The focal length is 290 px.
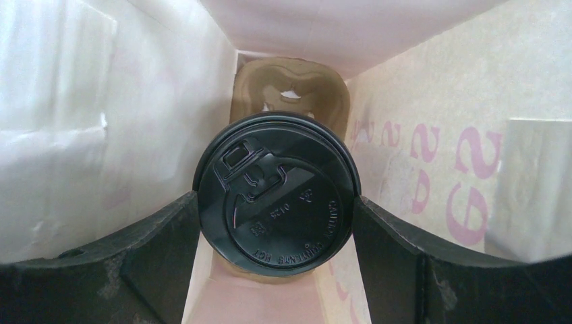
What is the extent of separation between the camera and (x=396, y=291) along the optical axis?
0.299 ft

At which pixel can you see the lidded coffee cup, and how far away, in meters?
(273,226), 0.147 meters

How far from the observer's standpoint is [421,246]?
8.1cm

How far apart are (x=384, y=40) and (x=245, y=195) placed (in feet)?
0.405

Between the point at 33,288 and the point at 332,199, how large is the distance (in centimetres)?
11.7

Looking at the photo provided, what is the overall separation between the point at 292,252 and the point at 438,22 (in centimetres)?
13.7

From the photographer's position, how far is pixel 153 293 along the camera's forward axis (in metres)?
0.091

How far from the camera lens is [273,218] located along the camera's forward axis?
0.146m

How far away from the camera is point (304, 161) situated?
0.142 metres

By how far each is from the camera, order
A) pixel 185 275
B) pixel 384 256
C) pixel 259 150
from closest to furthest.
pixel 384 256
pixel 185 275
pixel 259 150

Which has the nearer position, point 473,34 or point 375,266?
point 375,266

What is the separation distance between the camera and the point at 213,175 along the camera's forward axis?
141 millimetres

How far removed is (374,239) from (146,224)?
0.272ft

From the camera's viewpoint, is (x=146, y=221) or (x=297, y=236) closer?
(x=146, y=221)

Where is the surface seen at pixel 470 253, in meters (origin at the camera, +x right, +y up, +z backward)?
(0.050, -0.023, -0.076)

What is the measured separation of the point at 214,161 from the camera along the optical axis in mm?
141

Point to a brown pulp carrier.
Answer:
(290, 88)

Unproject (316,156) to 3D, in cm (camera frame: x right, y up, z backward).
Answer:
(1.6, 0.4, -14.3)

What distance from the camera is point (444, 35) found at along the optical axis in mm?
150
